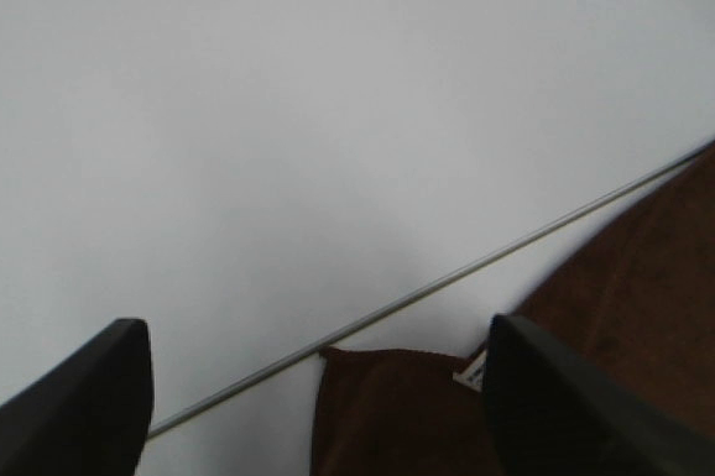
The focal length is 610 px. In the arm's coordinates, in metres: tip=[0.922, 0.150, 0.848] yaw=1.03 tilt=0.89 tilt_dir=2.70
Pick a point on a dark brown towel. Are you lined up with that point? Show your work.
Dark brown towel: pixel (402, 446)
Going straight down, the gripper lands at: (345, 447)
Offset right in the image: about 0.020 m
Offset up in the image: about -0.001 m
Image right, in the arm's axes = (cos(yaw), sin(yaw)) = (cos(1.03), sin(1.03)) = (0.515, 0.857)
Image up, in the arm's axes = (-sin(yaw), cos(yaw)) = (-0.857, 0.515)
Move = offset right * image right + offset up * image up = 0.020 * (0.515, 0.857) + (-0.001) * (-0.857, 0.515) = (0.011, 0.017) m
Goal = tip + move = (0.922, 0.150) + (0.011, 0.017) = (0.933, 0.167) m
Length of the move = sqrt(0.011^2 + 0.017^2) = 0.02025 m
Lined up (within 0.02 m)? 0.02025 >= 0.02, so no
